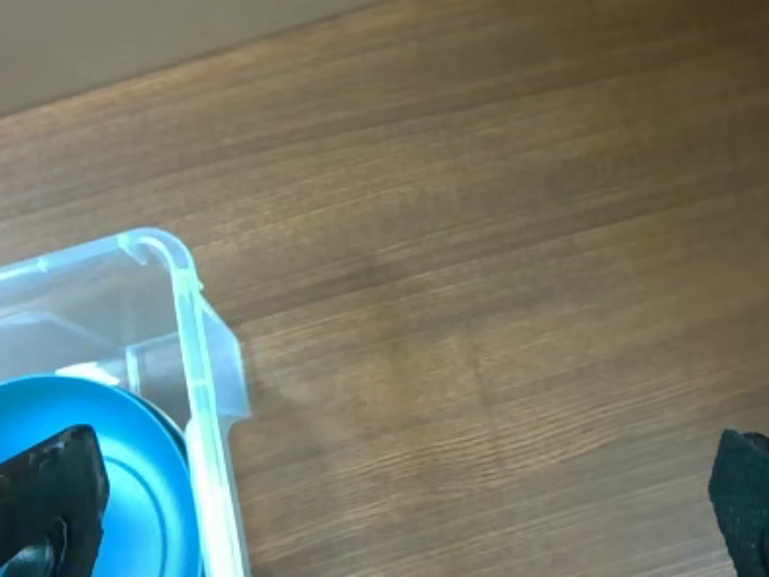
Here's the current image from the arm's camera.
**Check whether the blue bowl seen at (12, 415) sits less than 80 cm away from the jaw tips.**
Yes

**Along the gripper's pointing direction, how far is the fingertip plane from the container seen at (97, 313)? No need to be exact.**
24 cm

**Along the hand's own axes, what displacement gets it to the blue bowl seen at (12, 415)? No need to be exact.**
Left by 24 cm, down by 18 cm and forward by 22 cm

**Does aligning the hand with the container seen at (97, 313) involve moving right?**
No

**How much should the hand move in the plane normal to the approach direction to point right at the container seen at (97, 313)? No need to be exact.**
Left by 19 cm and down by 13 cm

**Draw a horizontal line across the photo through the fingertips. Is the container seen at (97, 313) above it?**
Yes

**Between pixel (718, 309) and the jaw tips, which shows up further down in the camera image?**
The jaw tips

